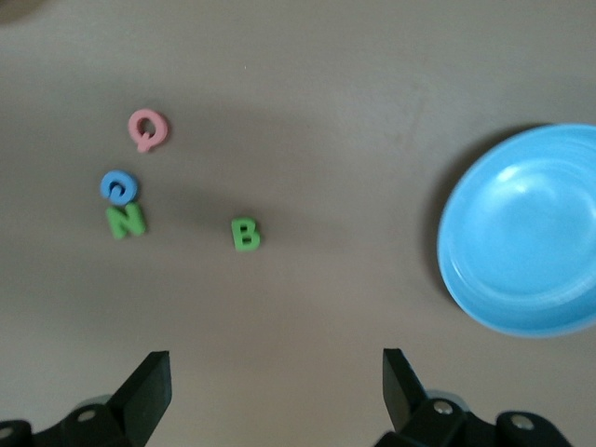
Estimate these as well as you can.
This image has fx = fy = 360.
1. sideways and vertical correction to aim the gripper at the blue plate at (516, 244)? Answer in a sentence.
For the TCP to aim directly at the blue plate, the required in-plane correction is 21.7 cm to the right and 2.1 cm up.
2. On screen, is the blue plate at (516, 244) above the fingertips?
Yes.
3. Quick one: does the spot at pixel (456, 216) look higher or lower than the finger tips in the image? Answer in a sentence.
In the image, the spot at pixel (456, 216) appears higher than the finger tips.
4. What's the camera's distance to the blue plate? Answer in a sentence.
The estimated depth of the blue plate from the camera is 33.9 cm.
